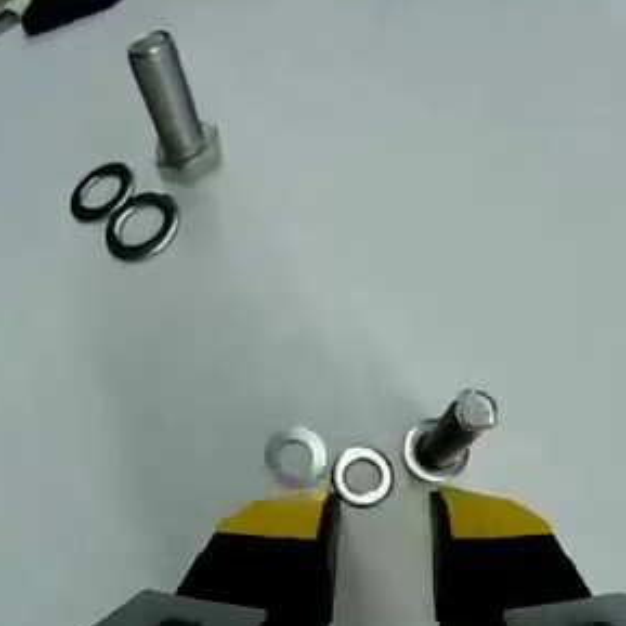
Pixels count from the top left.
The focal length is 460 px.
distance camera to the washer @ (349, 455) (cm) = 14
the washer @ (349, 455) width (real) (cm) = 2
